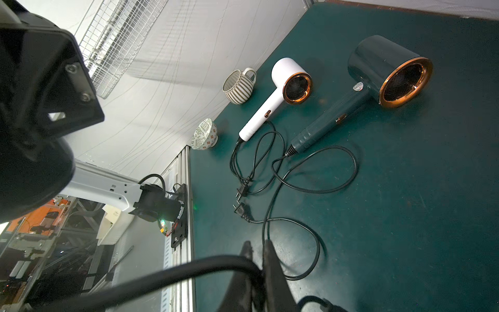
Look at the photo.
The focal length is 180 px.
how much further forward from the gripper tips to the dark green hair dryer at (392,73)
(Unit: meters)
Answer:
Roughly 0.218 m
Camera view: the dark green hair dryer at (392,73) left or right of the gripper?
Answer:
Right
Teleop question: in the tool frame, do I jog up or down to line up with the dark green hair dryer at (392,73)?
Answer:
Up
